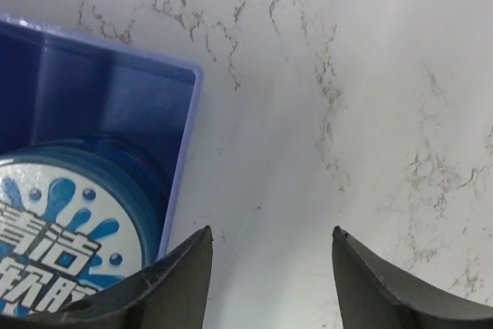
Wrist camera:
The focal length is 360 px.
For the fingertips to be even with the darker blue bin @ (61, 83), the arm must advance 0.060 metres.
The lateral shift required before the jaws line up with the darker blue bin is 0.096 metres left.
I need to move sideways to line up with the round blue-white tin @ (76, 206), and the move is 0.056 metres left.
